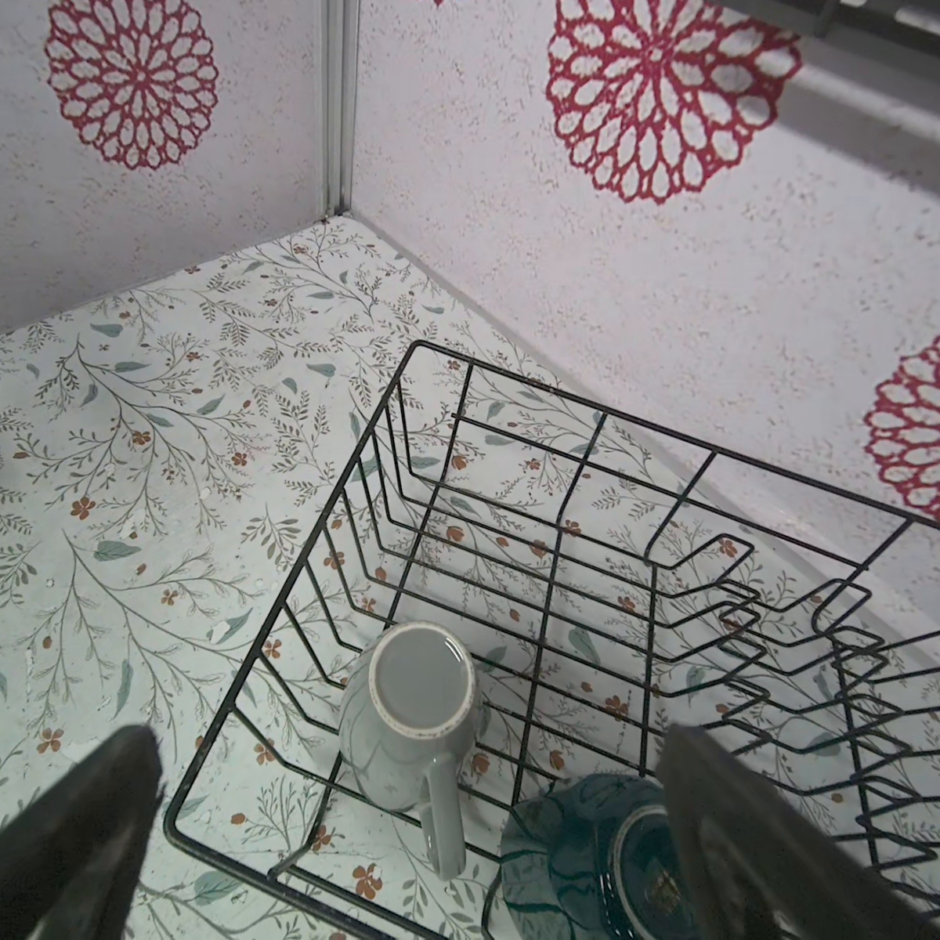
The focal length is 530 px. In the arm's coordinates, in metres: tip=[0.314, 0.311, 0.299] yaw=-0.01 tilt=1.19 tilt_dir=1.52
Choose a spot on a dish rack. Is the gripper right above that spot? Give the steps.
Dish rack: at (562, 570)
Going straight down, the gripper lands at: (359, 888)
Gap right in the picture ≈ 0.161 m
Gap up in the picture ≈ 0.201 m
Picture right, in the arm's axes = (cos(yaw), sin(yaw)) = (cos(-0.01), sin(-0.01)) = (1.000, -0.010)
Picture up, in the arm's axes = (-sin(yaw), cos(yaw)) = (0.010, 1.000)
Move = gap right × picture right + gap up × picture up = 0.161 × (1.000, -0.010) + 0.201 × (0.010, 1.000) = (0.163, 0.199) m
New position = tip + move = (0.314, 0.311) + (0.163, 0.199) = (0.477, 0.510) m
Distance to move = √(0.163² + 0.199²) = 0.257 m
Lined up (within 0.02 m)? 0.257 ≥ 0.02, so no
